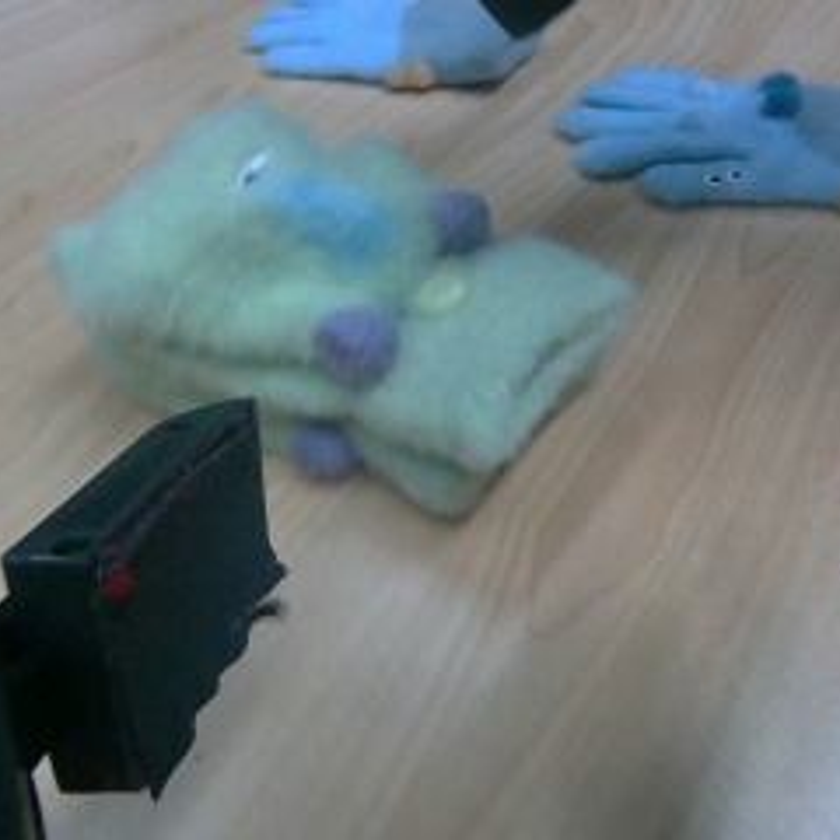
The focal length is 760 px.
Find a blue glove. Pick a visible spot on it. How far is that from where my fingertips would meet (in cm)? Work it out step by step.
Where the fingertips would meet: pixel (554, 471), depth ≈ 11.4 cm
Blue glove: pixel (411, 43), depth ≈ 30.5 cm
Ahead = object depth − fingertip depth = 30.5 − 11.4 = 19.1 cm
Right of the fingertips ≈ -4.1 cm
Down from the fingertips ≈ -15.9 cm
Total distance = √(ahead² + right² + down²) = √(19.1² + (-4.1)² + (-15.9)²) = 25.2 cm
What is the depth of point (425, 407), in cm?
15.0
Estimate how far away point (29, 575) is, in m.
0.064
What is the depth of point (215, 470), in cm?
8.4
